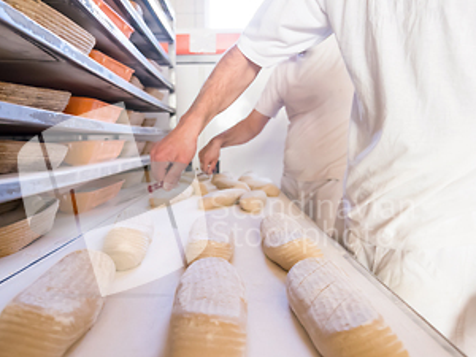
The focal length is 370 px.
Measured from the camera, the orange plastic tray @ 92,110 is 111.7 cm away.
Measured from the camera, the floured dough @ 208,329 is 50.2 cm away.
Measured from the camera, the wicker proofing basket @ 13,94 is 77.9 cm away.
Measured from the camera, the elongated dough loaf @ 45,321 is 50.0 cm away.
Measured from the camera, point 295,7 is 95.0 cm away.
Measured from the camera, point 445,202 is 78.9 cm away.
